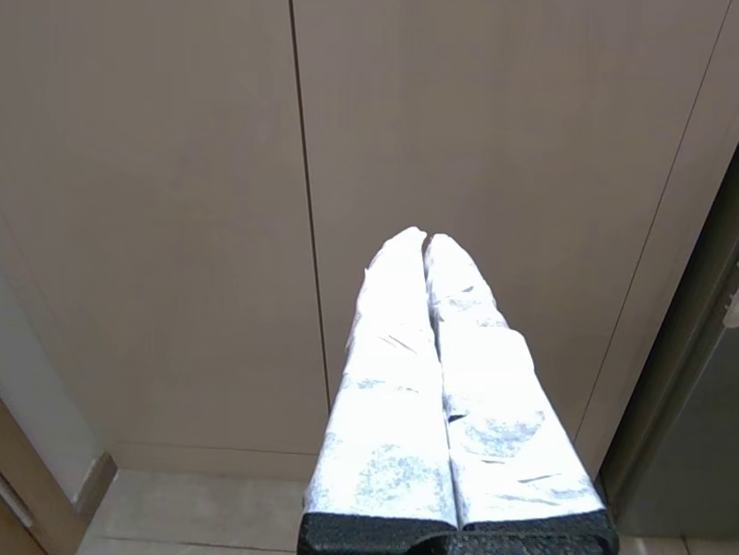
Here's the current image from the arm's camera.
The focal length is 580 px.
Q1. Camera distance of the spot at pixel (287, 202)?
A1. 30.8 inches.

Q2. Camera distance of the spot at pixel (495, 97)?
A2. 26.5 inches.

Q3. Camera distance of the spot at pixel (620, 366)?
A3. 36.8 inches.

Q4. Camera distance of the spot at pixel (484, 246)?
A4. 31.7 inches.

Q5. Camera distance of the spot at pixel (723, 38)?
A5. 24.3 inches.

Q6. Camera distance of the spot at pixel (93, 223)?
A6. 32.4 inches.

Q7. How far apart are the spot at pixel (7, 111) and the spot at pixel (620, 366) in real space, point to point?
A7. 36.9 inches.

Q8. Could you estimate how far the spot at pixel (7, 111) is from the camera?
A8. 28.3 inches.

